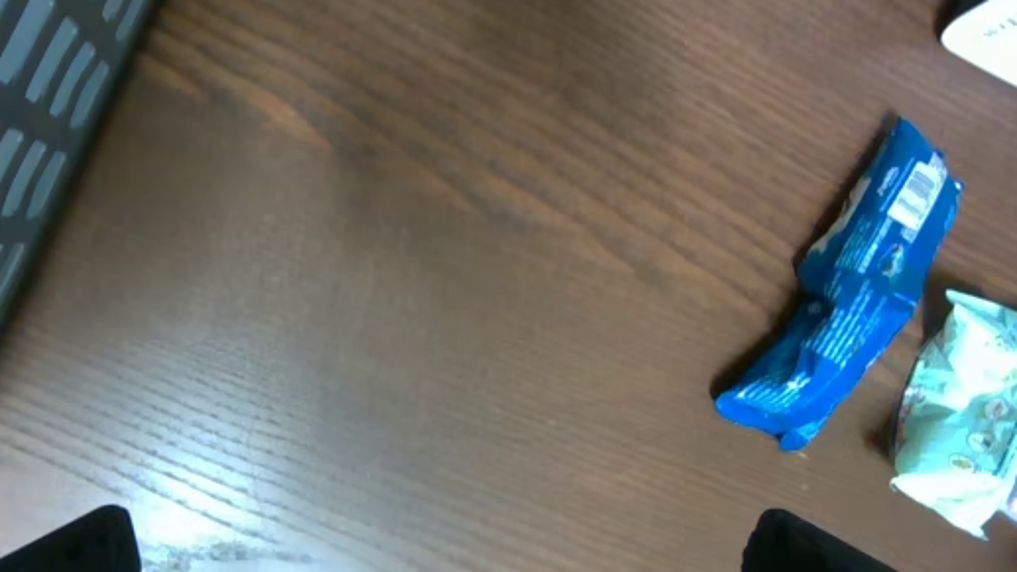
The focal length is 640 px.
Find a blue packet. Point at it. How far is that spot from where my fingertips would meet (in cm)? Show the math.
Where the fingertips would meet: pixel (429, 543), depth ≈ 9.5 cm
Blue packet: pixel (868, 260), depth ≈ 29.9 cm
Ahead = object depth - fingertip depth = 29.9 - 9.5 = 20.4 cm
Right of the fingertips ≈ 20.5 cm
Down from the fingertips ≈ -6.1 cm
Distance = √(ahead² + right² + down²) = √(20.4² + 20.5² + (-6.1)²) = 29.6 cm
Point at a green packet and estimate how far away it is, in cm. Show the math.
Position in the image: (986, 372)
Edges: (932, 509), (1012, 311)
Apparent size = √((1012 - 932)² + (509 - 311)²) = 214 px
True size ≈ 11.2 cm
Distance from the camera = focal length · true size / apparent size = 640 · 11.2 / 214 = 33.5 cm
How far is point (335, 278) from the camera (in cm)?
29.3
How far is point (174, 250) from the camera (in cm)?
28.1
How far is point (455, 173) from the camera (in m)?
0.300
